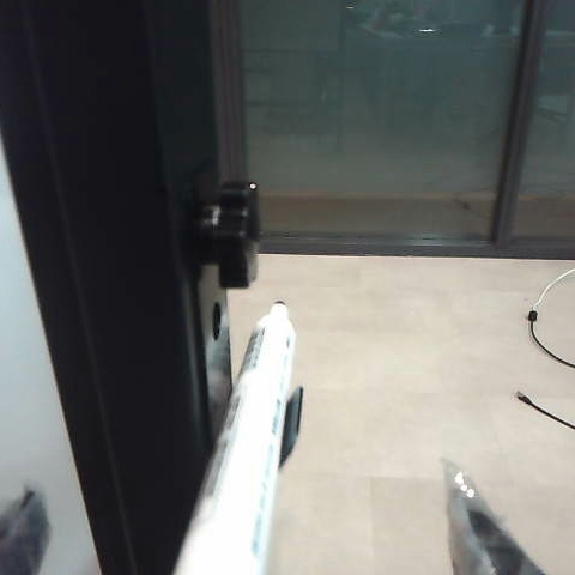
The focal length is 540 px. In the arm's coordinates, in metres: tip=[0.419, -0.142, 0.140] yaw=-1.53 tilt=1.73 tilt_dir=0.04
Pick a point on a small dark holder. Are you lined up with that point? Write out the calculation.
Small dark holder: pixel (289, 422)
Spot straight below the gripper: (246, 534)
Error right in the picture ≈ 0.007 m
Error up in the picture ≈ 0.040 m
Picture right, in the arm's axes = (cos(yaw), sin(yaw)) = (cos(-1.53), sin(-1.53)) = (0.041, -0.999)
Picture up, in the arm's axes = (-sin(yaw), cos(yaw)) = (0.999, 0.041)
Move = error right × picture right + error up × picture up = 0.007 × (0.041, -0.999) + 0.040 × (0.999, 0.041) = (0.040, -0.005) m
New position = tip + move = (0.419, -0.142) + (0.040, -0.005) = (0.459, -0.147) m
Distance to move = √(0.040² + (-0.005)²) = 0.040 m
Lined up (within 0.02 m)? 0.040 ≥ 0.02, so no
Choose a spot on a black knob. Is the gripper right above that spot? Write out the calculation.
Black knob: pixel (227, 229)
Spot straight below the gripper: (246, 534)
Error right in the picture ≈ -0.005 m
Error up in the picture ≈ 0.029 m
Picture right, in the arm's axes = (cos(yaw), sin(yaw)) = (cos(-1.53), sin(-1.53)) = (0.041, -0.999)
Picture up, in the arm's axes = (-sin(yaw), cos(yaw)) = (0.999, 0.041)
Move = error right × picture right + error up × picture up = -0.005 × (0.041, -0.999) + 0.029 × (0.999, 0.041) = (0.029, 0.006) m
New position = tip + move = (0.419, -0.142) + (0.029, 0.006) = (0.448, -0.136) m
Distance to move = √(0.029² + 0.006²) = 0.030 m
Lined up (within 0.02 m)? 0.030 ≥ 0.02, so no
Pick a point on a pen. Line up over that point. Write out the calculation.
Pen: pixel (247, 449)
Spot straight below the gripper: (246, 534)
Error right in the picture ≈ -0.002 m
Error up in the picture ≈ 0.023 m
Picture right, in the arm's axes = (cos(yaw), sin(yaw)) = (cos(-1.53), sin(-1.53)) = (0.041, -0.999)
Picture up, in the arm's axes = (-sin(yaw), cos(yaw)) = (0.999, 0.041)
Move = error right × picture right + error up × picture up = -0.002 × (0.041, -0.999) + 0.023 × (0.999, 0.041) = (0.023, 0.003) m
New position = tip + move = (0.419, -0.142) + (0.023, 0.003) = (0.442, -0.139) m
Distance to move = √(0.023² + 0.003²) = 0.023 m
Lined up before the move (within 0.02 m)? 0.023 ≥ 0.02, so no
